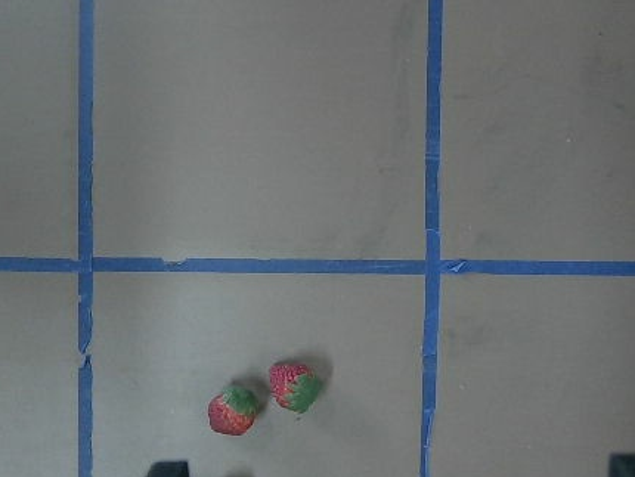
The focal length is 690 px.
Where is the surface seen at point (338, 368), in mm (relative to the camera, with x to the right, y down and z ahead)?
(15, 92, 487)

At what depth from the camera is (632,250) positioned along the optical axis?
1.555ft

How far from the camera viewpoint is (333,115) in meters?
0.475

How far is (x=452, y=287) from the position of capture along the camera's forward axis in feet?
1.575

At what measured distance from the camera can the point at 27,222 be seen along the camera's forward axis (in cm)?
48.6

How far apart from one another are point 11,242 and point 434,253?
0.973ft

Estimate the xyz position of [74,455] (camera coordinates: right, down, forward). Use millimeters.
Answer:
(-172, 154, 496)

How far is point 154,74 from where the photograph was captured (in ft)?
1.563

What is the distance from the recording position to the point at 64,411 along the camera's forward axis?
0.494 metres

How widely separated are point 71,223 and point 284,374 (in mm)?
182

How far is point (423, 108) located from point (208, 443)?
0.281m

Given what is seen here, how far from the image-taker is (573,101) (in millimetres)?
468

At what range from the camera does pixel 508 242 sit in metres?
0.477

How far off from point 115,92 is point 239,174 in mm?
103

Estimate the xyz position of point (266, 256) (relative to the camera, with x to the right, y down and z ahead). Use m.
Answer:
(-0.036, 0.012, 0.483)

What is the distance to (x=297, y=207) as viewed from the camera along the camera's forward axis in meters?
0.480

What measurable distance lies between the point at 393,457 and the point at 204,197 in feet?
0.748

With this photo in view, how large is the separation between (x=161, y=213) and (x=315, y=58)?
0.152m
